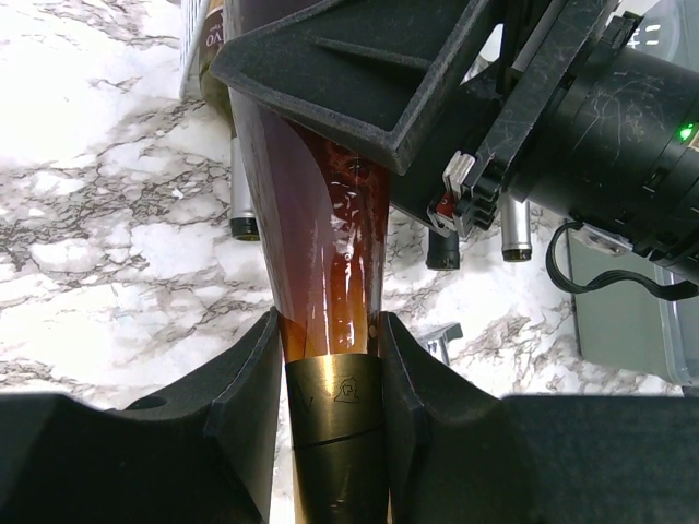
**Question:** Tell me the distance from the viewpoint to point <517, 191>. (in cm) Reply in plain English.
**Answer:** The range from the camera to point <517, 191> is 15.3 cm.

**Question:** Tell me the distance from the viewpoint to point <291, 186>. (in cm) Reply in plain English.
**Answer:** The range from the camera to point <291, 186> is 13.9 cm.

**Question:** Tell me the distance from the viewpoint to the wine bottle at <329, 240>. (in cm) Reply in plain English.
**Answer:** The range from the camera to the wine bottle at <329, 240> is 13.5 cm.

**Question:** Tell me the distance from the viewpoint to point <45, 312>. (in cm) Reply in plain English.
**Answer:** The range from the camera to point <45, 312> is 27.3 cm.

